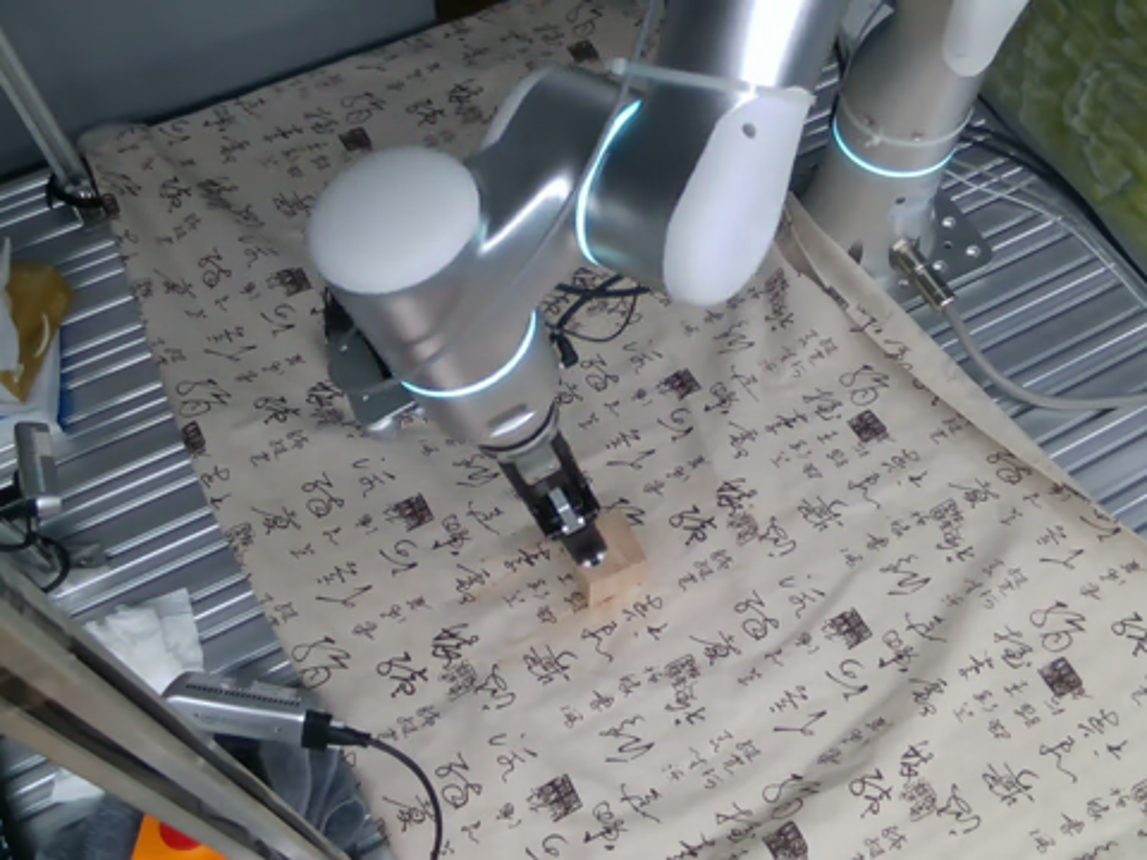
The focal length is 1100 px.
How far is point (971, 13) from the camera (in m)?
0.883
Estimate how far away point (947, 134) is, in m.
1.041
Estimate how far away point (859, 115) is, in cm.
104.5
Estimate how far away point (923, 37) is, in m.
0.937
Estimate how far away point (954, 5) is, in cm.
88.5
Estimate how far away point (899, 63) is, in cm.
97.3
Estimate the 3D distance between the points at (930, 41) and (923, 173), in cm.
16.8
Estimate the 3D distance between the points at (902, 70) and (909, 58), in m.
0.015
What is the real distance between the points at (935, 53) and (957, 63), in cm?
2.1
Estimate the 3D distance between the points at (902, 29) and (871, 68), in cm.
5.7
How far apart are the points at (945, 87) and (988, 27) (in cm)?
7.6
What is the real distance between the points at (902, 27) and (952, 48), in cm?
4.9
